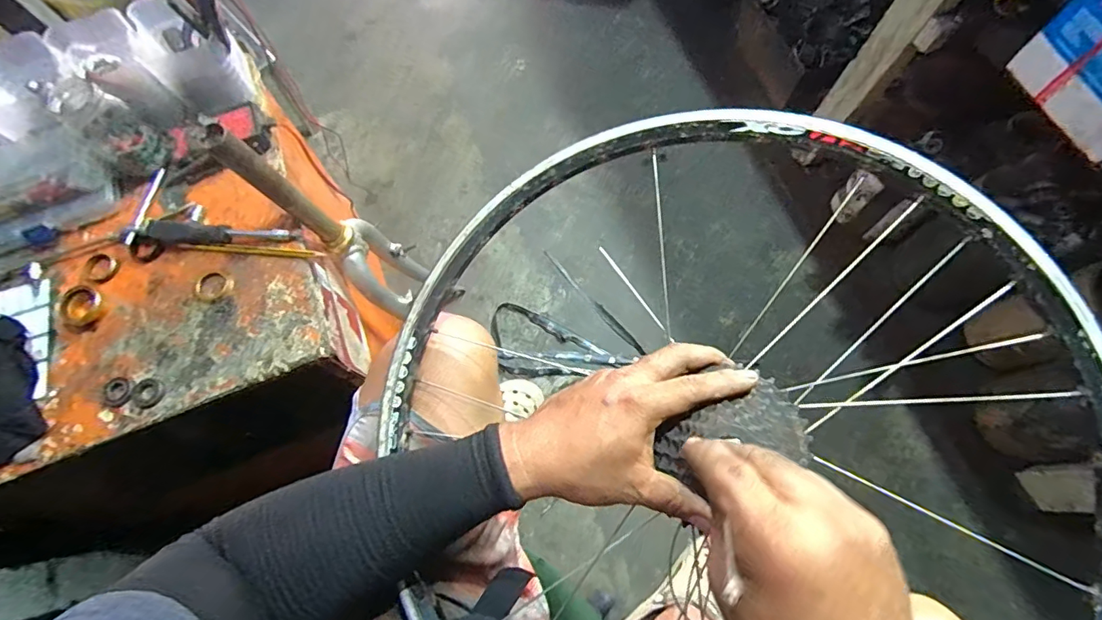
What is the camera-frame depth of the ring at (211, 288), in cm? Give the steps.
Opposite edges: (194, 286), (233, 286)
Physical size parallel to the image plane ≈ 4.3 cm
Apparent size = 233 - 194 = 39 px
Focal length ≈ 500 px
Distance = focal length × physical size / apparent size = 500 × 4.3 / 39 = 55.1 cm
